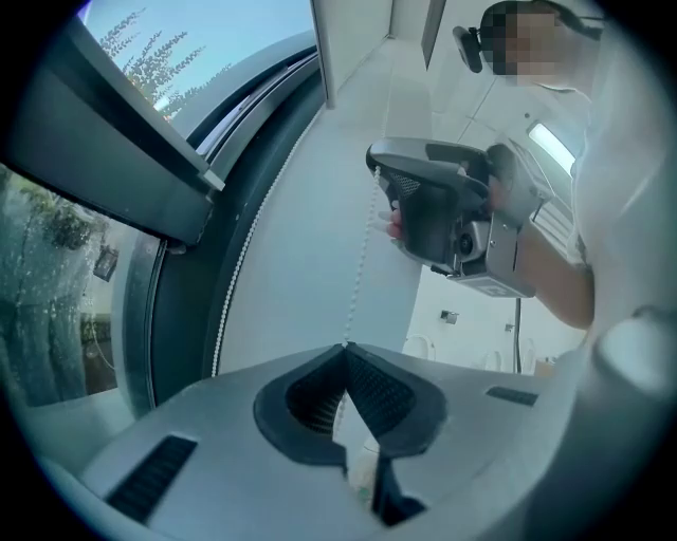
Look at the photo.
Estimate the distance that separates the point at (223, 299) and the point at (427, 148). [millimetres] Roughly is fine.
Answer: 264
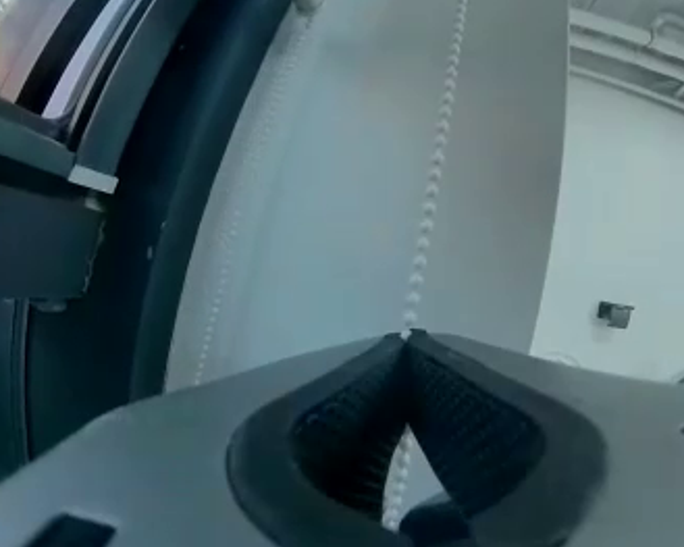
Estimate the distance that separates the point at (169, 362) and the point at (161, 181). [millimetres] Roughly is fine.
Answer: 124
